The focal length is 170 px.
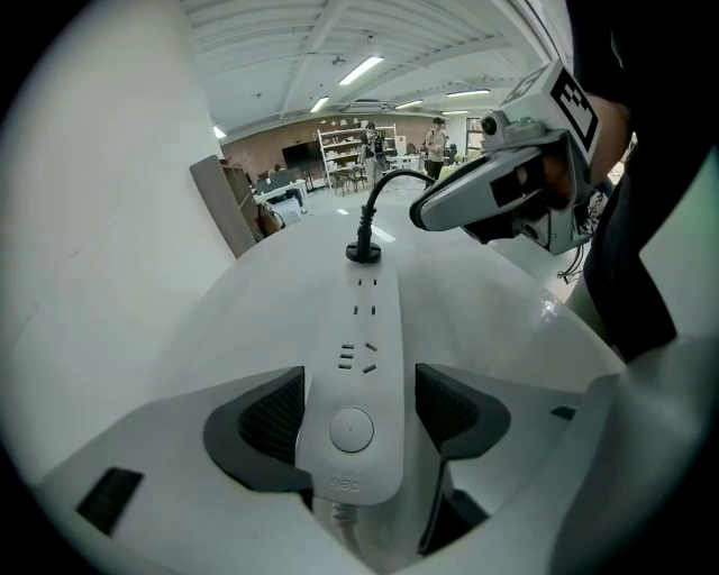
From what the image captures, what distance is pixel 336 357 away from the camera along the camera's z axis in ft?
0.317

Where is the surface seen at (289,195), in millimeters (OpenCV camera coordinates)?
(-1537, -1885, 3315)

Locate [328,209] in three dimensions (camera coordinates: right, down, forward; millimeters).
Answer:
(-690, -1624, 3579)

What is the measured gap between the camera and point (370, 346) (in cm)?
9.8

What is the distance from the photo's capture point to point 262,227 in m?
0.935

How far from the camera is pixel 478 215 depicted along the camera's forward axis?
0.095 m

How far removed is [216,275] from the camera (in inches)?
20.90

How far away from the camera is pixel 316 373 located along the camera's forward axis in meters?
0.093

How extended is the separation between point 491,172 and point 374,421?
15.5 cm

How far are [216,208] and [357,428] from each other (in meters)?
0.969

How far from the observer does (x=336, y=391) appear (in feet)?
0.272

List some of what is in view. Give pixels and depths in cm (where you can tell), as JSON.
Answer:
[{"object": "power strip", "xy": [356, 371], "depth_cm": 8.9}, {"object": "black cable", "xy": [372, 197]}]

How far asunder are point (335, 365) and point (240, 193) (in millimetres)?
1214

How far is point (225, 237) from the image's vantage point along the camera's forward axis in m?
0.713
